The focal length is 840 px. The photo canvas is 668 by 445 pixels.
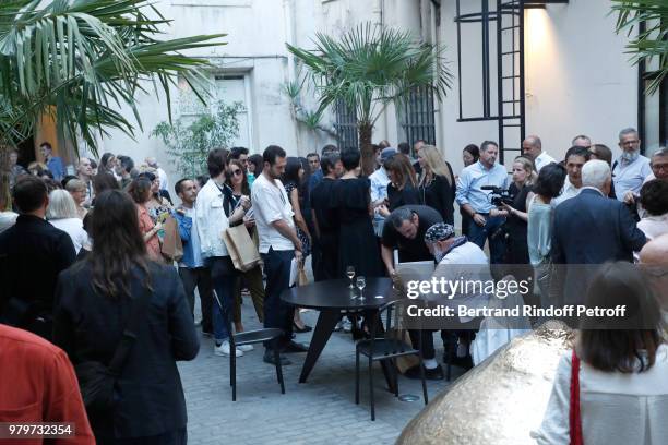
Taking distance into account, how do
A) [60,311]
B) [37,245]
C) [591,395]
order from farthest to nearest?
[37,245], [60,311], [591,395]

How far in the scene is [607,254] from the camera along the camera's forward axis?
5711mm

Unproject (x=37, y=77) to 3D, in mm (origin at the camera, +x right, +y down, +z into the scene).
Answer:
(-1787, -872, 5094)

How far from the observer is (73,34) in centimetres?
514

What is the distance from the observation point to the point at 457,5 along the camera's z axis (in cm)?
1270

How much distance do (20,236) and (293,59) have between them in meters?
14.5

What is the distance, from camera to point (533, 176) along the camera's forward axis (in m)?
8.42

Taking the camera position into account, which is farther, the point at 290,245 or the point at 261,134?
the point at 261,134

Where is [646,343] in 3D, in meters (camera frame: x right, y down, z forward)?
(0.93, 0.36, 2.52)

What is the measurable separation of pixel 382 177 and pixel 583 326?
768 centimetres

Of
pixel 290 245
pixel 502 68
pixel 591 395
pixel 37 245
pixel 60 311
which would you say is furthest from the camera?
pixel 502 68

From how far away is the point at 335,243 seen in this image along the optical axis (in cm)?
812

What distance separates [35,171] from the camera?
41.5ft

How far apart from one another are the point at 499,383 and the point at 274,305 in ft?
15.3

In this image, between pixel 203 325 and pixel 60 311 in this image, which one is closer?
pixel 60 311

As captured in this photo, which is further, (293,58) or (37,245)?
(293,58)

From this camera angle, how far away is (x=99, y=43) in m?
5.81

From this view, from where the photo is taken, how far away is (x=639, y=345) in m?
2.51

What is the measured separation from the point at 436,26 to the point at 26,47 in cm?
1052

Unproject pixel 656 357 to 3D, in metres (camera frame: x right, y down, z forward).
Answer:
(0.97, 0.41, 2.54)

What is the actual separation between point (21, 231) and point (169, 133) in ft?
41.7

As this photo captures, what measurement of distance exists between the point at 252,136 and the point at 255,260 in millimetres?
11644

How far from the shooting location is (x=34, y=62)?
560cm
